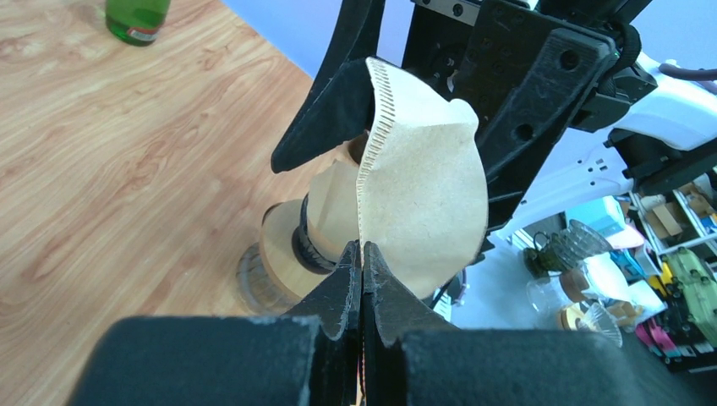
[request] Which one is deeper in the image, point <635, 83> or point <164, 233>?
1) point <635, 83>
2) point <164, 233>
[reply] 2
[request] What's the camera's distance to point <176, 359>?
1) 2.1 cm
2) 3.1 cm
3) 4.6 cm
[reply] 2
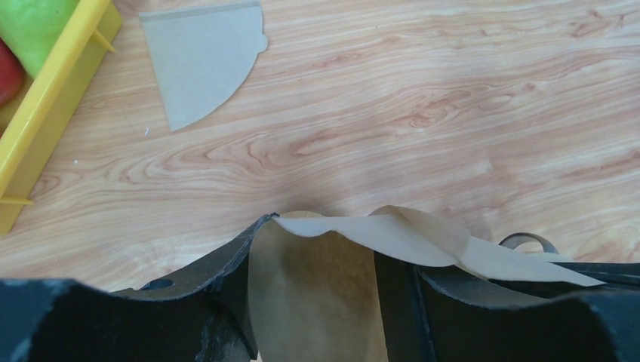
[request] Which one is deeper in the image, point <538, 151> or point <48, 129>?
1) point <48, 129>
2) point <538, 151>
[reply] 2
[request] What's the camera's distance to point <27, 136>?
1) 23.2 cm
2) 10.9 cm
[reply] 1
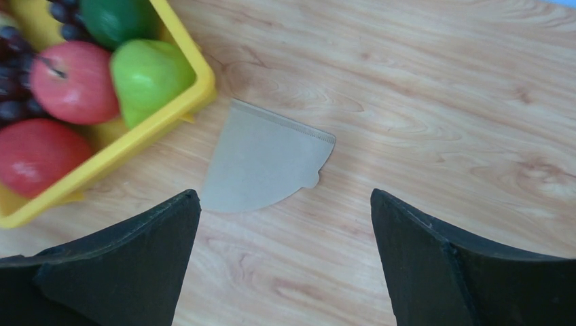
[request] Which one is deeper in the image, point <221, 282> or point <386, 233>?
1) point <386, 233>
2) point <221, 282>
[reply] 2
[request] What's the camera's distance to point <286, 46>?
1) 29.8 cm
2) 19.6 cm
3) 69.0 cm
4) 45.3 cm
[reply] 1
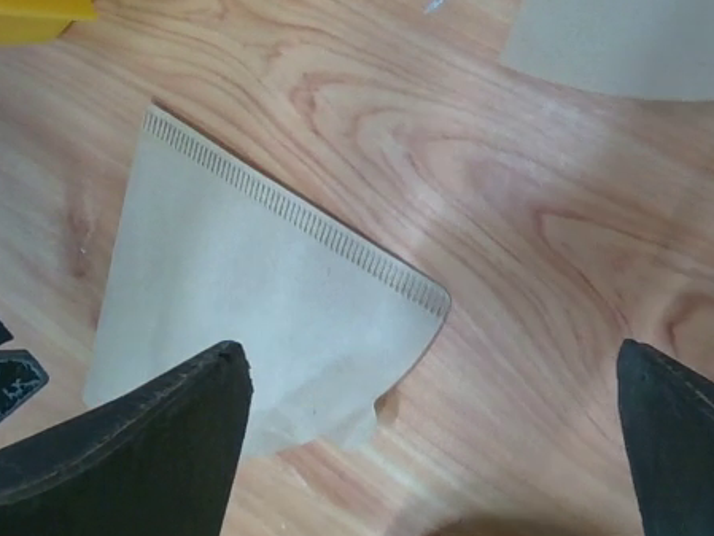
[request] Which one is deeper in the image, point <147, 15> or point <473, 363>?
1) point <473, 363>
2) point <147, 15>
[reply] 2
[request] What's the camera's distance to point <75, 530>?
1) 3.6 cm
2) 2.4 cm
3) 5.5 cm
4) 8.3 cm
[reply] 4
